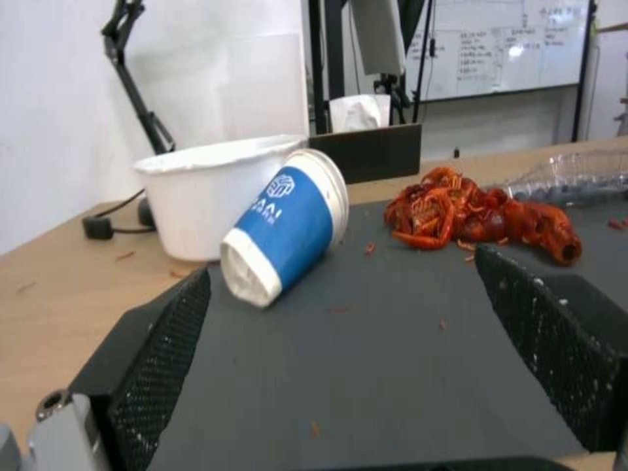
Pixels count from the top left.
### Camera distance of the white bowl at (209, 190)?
34.0 cm

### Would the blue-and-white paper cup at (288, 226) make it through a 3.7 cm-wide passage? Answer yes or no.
no

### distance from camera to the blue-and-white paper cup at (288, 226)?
29.5 cm

